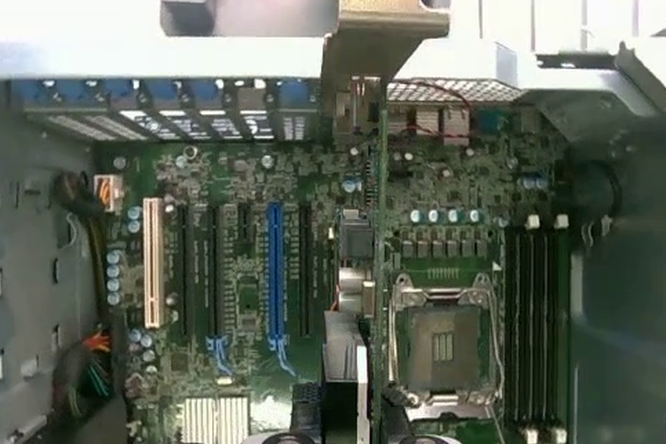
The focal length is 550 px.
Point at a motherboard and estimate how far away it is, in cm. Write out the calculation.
Location: (237, 239)
Opposite edges: (108, 283), (521, 283)
Apparent size = 521 − 108 = 413 px
Actual size ≈ 28.3 cm
Distance = focal length × actual size / apparent size = 550 × 28.3 / 413 = 37.7 cm
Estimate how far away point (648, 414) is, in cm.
29.6
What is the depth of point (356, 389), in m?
0.126
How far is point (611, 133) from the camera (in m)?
0.296
